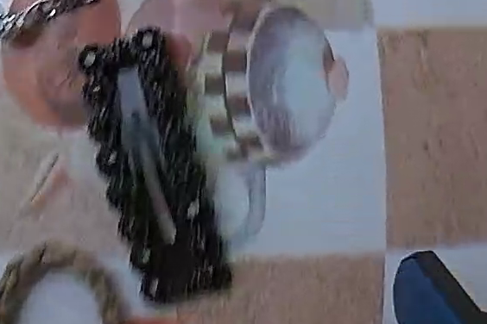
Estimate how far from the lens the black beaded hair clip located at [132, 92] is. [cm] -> That's 15.5 centimetres.
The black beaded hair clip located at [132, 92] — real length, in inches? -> 3.2 inches or so.
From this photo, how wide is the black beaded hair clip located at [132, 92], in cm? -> Somewhere near 2.7 centimetres.
